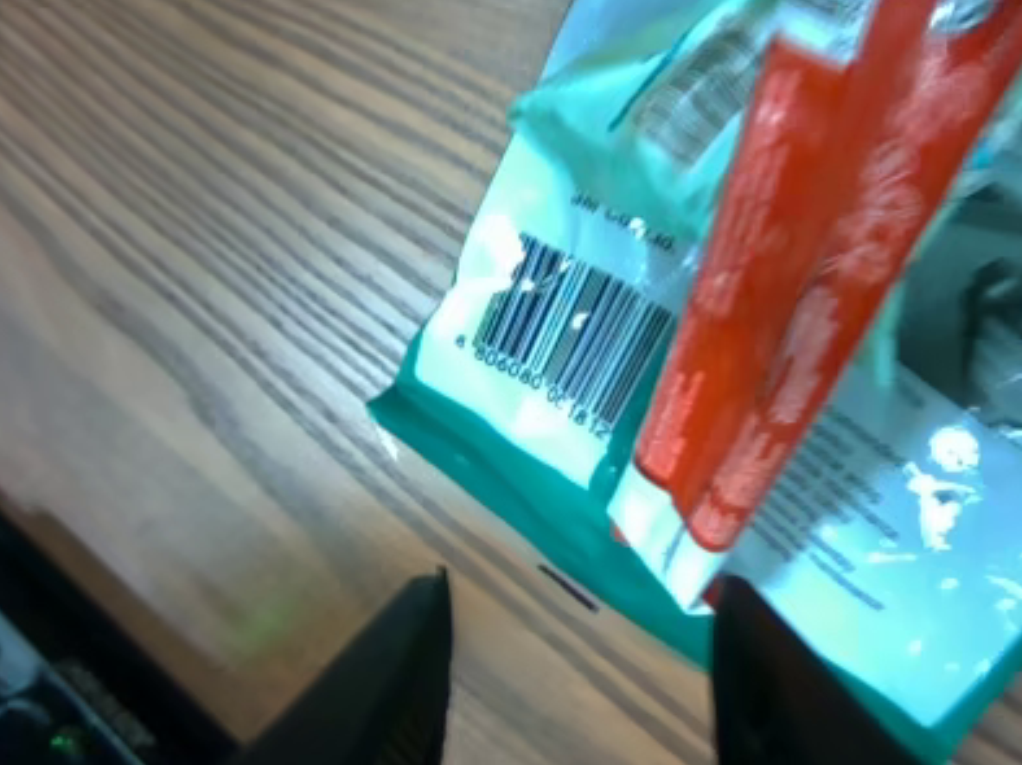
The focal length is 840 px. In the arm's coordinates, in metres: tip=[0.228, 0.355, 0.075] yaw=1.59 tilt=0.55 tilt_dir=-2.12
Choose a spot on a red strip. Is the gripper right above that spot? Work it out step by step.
Red strip: pixel (872, 180)
Spot straight below the gripper: (716, 482)
Gap right in the picture ≈ 0.025 m
Gap up in the picture ≈ 0.050 m
Picture right, in the arm's axes = (cos(yaw), sin(yaw)) = (cos(1.59), sin(1.59)) = (-0.019, 1.000)
Picture up, in the arm's axes = (-sin(yaw), cos(yaw)) = (-1.000, -0.019)
Move = gap right × picture right + gap up × picture up = 0.025 × (-0.019, 1.000) + 0.050 × (-1.000, -0.019) = (-0.050, 0.024) m
Goal = tip + move = (0.228, 0.355) + (-0.050, 0.024) = (0.178, 0.379) m
Length of the move = √((-0.050)² + 0.024²) = 0.055 m
Lined up (within 0.02 m)? 0.055 ≥ 0.02, so no
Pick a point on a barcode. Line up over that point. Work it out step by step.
Barcode: pixel (569, 335)
Spot straight below the gripper: (716, 482)
Gap right in the picture ≈ -0.041 m
Gap up in the picture ≈ 0.017 m
Picture right, in the arm's axes = (cos(yaw), sin(yaw)) = (cos(1.59), sin(1.59)) = (-0.019, 1.000)
Picture up, in the arm's axes = (-sin(yaw), cos(yaw)) = (-1.000, -0.019)
Move = gap right × picture right + gap up × picture up = -0.041 × (-0.019, 1.000) + 0.017 × (-1.000, -0.019) = (-0.016, -0.041) m
Goal = tip + move = (0.228, 0.355) + (-0.016, -0.041) = (0.212, 0.314) m
Length of the move = √((-0.016)² + (-0.041)²) = 0.044 m
Lined up already (within 0.02 m)? 0.044 ≥ 0.02, so no
